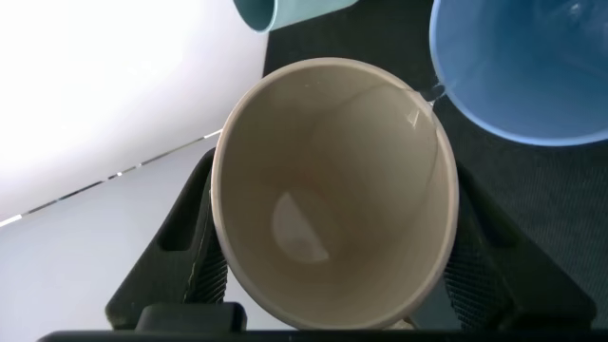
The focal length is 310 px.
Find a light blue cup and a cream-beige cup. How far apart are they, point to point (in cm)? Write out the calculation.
Light blue cup: at (520, 48), depth ~ 15.5 cm
Cream-beige cup: at (328, 123), depth ~ 11.4 cm
Gap across the image ~ 11.1 cm
Depth gap = 15.5 - 11.4 = 4.1 cm
Total distance = sqrt(gap across the image**2 + depth gap**2) = sqrt(11.1**2 + 4.1**2) = 11.8 cm
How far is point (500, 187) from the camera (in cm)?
23.6
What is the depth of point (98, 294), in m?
0.41
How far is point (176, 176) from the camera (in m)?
0.50
